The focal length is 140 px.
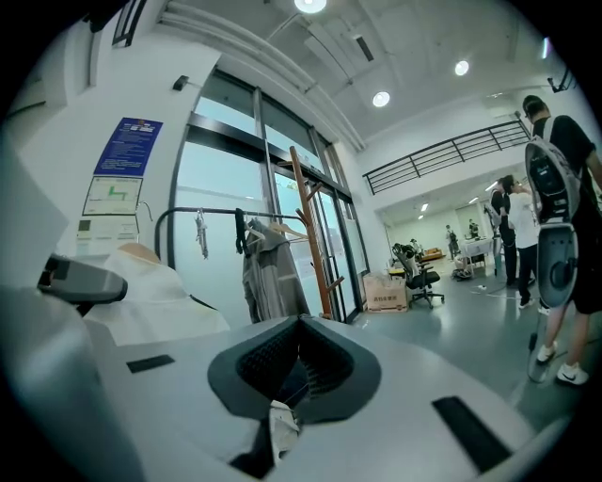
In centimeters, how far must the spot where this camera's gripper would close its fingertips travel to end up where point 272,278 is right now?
75.0

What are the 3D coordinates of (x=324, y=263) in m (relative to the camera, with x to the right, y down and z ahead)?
(0.316, 0.246, 1.925)

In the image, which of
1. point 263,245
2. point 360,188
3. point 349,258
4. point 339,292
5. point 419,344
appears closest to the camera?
point 263,245

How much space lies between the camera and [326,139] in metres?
3.567

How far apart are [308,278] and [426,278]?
200.4 cm

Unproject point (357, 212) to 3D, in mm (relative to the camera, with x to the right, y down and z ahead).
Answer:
(1449, -840, 3435)

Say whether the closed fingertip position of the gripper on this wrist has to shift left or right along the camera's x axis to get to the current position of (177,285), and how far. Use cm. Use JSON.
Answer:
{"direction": "left", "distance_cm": 21.4}

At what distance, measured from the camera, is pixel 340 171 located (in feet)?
11.875

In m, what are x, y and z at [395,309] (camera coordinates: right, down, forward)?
(1.632, 1.105, 2.075)

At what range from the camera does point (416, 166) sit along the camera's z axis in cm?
322.9

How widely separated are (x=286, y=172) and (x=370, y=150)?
4.141m

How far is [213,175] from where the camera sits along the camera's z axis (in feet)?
3.628

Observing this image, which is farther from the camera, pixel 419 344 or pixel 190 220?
pixel 419 344

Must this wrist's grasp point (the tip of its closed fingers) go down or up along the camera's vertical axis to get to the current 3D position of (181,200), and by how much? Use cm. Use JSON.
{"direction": "up", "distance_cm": 39.7}

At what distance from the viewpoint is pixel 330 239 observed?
7.142ft

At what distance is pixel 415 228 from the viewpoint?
539.3cm

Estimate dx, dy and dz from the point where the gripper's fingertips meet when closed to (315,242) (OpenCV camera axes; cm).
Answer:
(6.7, -6.5, 48.0)

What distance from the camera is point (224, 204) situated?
1.146m

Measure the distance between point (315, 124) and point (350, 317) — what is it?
4426 millimetres

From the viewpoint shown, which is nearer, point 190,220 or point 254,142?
point 190,220

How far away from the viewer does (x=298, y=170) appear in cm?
61.2

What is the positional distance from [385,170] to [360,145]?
1.299 m

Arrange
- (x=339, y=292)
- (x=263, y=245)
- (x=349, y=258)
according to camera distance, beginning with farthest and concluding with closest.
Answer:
(x=349, y=258) > (x=339, y=292) > (x=263, y=245)

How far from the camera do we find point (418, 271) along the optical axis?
7.437 feet

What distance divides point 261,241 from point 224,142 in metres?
1.259

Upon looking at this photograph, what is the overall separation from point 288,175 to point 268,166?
0.402 metres

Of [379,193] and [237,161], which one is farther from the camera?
[379,193]
